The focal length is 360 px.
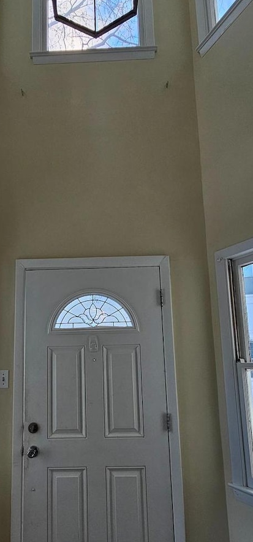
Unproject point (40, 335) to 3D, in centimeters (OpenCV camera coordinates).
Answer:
(-54, 41, 224)

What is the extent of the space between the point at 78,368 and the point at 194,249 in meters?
1.06

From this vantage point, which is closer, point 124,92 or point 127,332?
point 127,332

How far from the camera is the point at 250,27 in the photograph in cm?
230

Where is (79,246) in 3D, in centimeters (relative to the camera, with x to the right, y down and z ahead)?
(-31, -15, 240)

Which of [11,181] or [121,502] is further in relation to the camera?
[11,181]

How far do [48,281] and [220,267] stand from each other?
108cm

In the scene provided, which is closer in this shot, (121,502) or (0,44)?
(121,502)

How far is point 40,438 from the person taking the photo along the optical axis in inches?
82.7

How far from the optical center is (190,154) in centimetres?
258

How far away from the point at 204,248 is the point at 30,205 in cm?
118

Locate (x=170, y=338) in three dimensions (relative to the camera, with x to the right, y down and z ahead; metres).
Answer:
(0.27, 0.42, 2.26)

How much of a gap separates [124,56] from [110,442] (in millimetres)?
2606

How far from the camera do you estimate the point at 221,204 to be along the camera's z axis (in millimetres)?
2353

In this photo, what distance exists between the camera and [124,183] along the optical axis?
2516 millimetres

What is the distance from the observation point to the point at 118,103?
104 inches

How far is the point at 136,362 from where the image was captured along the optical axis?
7.29 ft

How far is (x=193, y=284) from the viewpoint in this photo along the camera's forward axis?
2363mm

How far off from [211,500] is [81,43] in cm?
318

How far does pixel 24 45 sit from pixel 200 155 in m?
1.52

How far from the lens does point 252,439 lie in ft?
6.70
